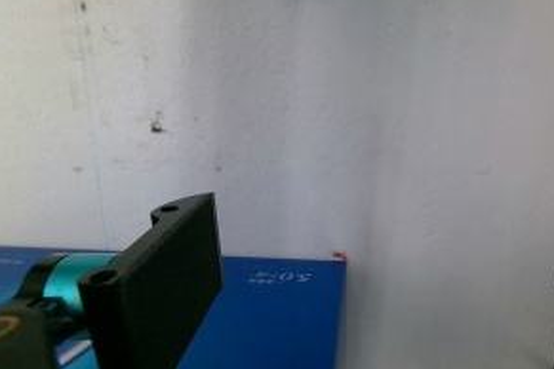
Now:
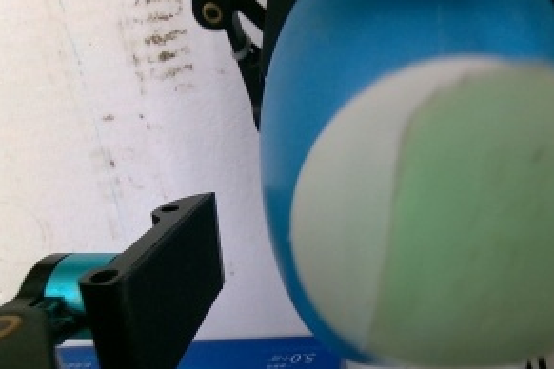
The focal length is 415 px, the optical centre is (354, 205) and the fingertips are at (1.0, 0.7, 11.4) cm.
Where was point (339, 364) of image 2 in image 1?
[342, 284]
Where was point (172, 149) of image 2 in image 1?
out of view
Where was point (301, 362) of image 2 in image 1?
[293, 280]
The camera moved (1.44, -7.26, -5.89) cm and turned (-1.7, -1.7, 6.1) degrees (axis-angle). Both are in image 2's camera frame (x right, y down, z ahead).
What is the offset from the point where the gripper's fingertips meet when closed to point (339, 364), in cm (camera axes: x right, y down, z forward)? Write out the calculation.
Same point in image 1: (342, 284)
Lens distortion: small
Corrected for the turn = (342, 284) rotated by (1.7, 1.7, -6.1) degrees = (362, 271)
Disparity in y = 271 − 364 = -93 px
Pixels from centre = 271 − 205 = 66 px
Depth = (focal length × move down − pixels from centre × move ahead) ÷ disparity = (415 × (-7.26) − 66 × (-5.89)) ÷ (-93) = (-3012.9 − (-388.74)) ÷ (-93) = -2624.16 ÷ (-93) = 28.2 cm
Right of the camera = (x − centre x) × depth ÷ focal length = (339 − 354) × 28.2 ÷ 415 = -1.0 cm
Down from the camera = (y − centre y) × depth ÷ focal length = (364 − 205) × 28.2 ÷ 415 = 10.8 cm
Offset = (right, down, depth) − fingertips = (-1.0, 10.8, 28.2) − (1.0, 0.7, 11.4) = (-2.0, 10.1, 16.8) cm
Between the fingers? no
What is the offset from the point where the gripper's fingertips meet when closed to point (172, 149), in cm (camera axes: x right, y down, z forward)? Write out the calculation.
Same point in image 1: out of view, so can't triangulate
Depth ≈ 28.7 cm
Right of the camera = (x − centre x) × depth ÷ focal length = (172 − 354) × 28.7 ÷ 415 = -12.6 cm
Down from the camera = (y − centre y) × depth ÷ focal length = (149 − 205) × 28.7 ÷ 415 = -3.9 cm
Offset = (right, down, depth) − fingertips = (-12.6, -3.9, 28.7) − (1.0, 0.7, 11.4) = (-13.6, -4.6, 17.3) cm
Between the fingers? no
